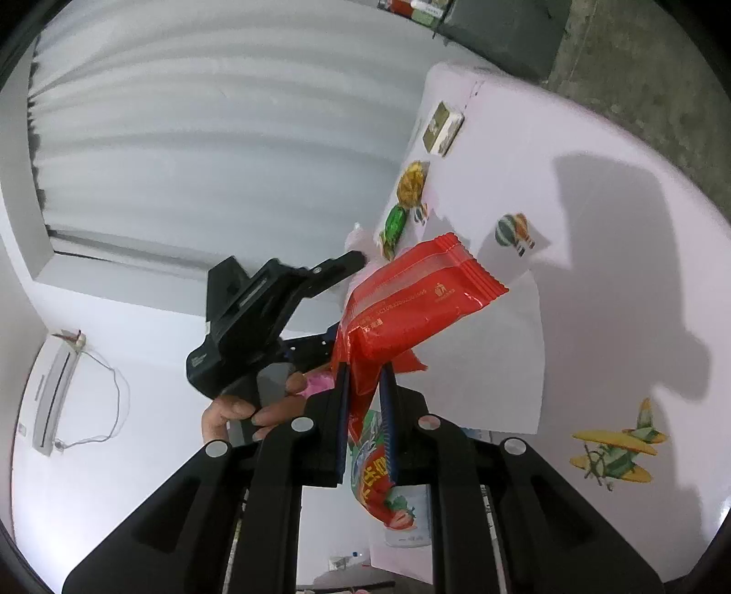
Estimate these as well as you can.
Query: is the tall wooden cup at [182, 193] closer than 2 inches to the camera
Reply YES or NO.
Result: no tall wooden cup visible
Query: I'd like to know the distance between pixel [198, 325] and pixel [154, 250]. Use inches.
Result: 19.4 inches
